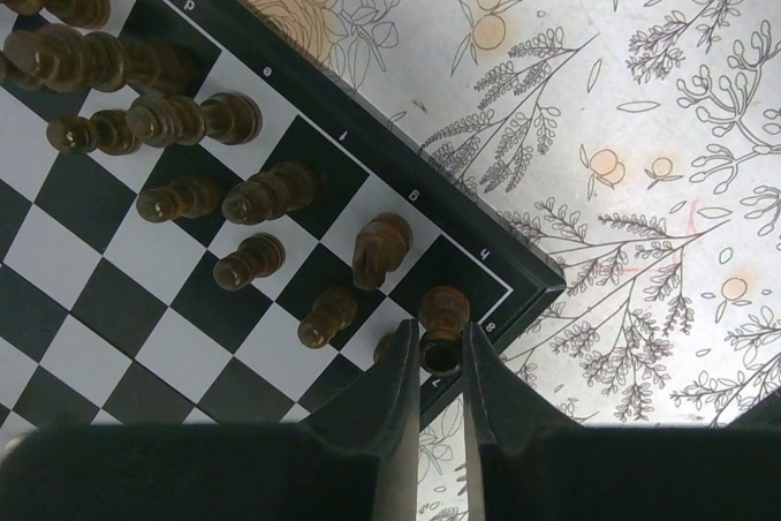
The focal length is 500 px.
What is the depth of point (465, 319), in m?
0.162
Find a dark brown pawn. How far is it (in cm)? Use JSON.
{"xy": [258, 257], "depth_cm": 16.8}
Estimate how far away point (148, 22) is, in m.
0.162
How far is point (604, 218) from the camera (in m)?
0.182
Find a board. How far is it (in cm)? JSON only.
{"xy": [110, 339], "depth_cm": 20.2}
